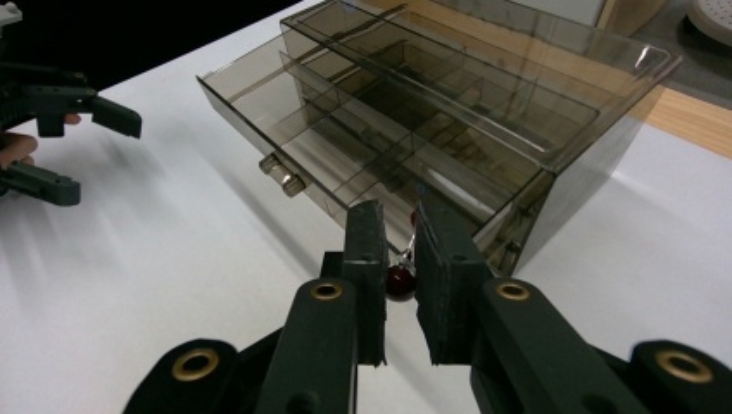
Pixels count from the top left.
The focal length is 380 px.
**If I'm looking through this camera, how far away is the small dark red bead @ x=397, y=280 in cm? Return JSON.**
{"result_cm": 9.1}

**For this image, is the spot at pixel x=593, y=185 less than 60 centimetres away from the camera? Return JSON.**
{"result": true}

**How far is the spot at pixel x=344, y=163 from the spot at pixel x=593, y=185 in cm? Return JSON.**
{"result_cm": 19.5}

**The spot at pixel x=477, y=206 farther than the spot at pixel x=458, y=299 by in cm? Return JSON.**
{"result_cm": 15.0}

